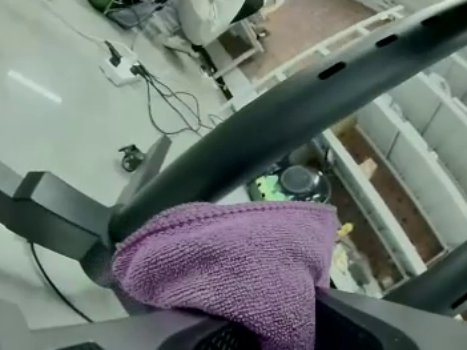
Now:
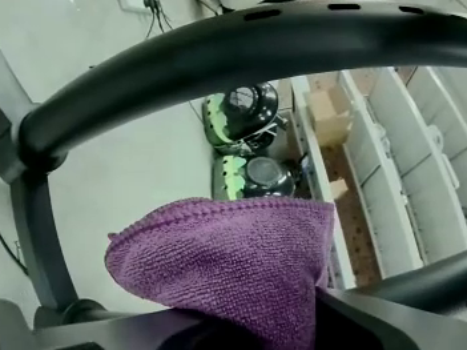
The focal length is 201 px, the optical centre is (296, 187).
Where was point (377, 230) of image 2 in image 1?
[417, 194]
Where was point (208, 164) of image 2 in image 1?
[244, 192]
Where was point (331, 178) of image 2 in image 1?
[359, 161]
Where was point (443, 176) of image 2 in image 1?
[462, 118]
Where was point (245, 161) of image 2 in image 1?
[277, 177]
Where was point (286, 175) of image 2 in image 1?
[318, 175]
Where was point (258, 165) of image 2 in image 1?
[290, 176]
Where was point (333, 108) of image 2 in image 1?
hidden
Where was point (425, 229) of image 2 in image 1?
[462, 176]
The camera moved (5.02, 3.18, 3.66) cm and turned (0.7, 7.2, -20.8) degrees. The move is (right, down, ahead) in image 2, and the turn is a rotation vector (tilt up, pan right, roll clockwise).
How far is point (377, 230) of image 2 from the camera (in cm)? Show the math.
In image 1: (417, 194)
Lens distortion: too large to triangulate
Depth ≈ 157.7 cm
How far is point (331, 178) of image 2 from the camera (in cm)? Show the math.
In image 1: (359, 161)
Lens distortion: small
Corrected for the turn = (359, 161) rotated by (-0.7, -7.2, 20.8) degrees = (337, 183)
Parallax in x = 337 - 331 = 6 px, too small to triangulate
Depth ≈ 186.7 cm
